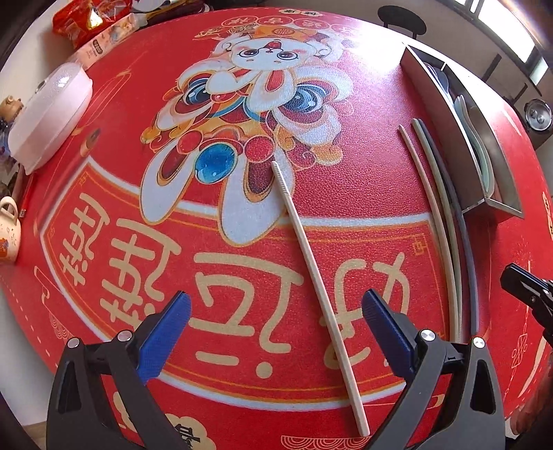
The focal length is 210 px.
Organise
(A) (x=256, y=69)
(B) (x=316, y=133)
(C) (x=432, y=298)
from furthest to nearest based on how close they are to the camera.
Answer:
(A) (x=256, y=69)
(B) (x=316, y=133)
(C) (x=432, y=298)

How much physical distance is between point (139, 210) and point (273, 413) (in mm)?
186

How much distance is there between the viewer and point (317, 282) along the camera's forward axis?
0.424 ft

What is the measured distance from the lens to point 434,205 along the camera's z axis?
0.142 metres

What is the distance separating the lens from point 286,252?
14.0 centimetres

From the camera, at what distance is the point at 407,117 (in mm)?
177

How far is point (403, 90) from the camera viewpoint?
193 mm

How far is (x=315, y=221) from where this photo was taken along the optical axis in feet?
0.476

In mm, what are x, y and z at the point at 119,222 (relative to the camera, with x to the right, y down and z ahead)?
(-134, -7, 149)

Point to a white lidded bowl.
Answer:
[48,117]

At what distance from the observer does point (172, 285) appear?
0.440 feet

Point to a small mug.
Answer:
(8, 232)

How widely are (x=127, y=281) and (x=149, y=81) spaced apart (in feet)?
0.895

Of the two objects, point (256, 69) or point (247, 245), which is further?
point (256, 69)

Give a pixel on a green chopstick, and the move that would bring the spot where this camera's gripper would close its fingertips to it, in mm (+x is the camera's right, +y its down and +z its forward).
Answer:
(446,207), offset (152, -55, 13)

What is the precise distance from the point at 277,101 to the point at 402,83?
0.186 m

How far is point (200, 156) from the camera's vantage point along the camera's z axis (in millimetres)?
163

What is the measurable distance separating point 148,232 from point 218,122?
0.115 metres

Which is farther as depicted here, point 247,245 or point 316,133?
point 316,133

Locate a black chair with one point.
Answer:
(401, 17)

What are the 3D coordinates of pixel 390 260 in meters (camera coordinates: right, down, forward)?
(0.083, 0.022, 0.136)

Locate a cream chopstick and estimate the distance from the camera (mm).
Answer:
[311, 262], 133 mm

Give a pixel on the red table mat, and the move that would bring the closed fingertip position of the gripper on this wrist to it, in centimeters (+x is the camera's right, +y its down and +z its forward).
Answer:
[241, 311], offset (-2.1, 1.7, -0.1)
